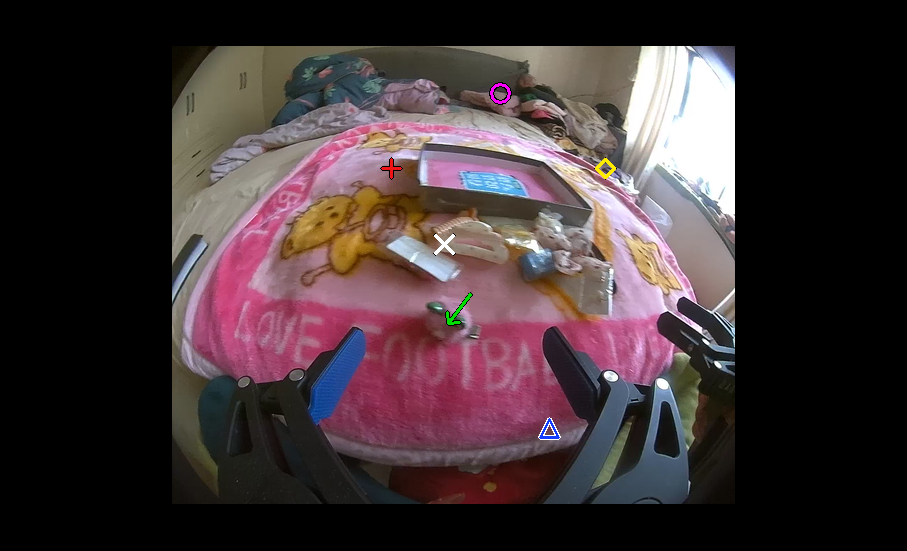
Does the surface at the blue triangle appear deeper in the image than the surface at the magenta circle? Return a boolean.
False
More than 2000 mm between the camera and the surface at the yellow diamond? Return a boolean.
False
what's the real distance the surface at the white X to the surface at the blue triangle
Approx. 225 mm.
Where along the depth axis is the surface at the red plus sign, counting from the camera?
Approx. 377 mm.
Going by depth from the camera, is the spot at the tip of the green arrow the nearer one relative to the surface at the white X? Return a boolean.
True
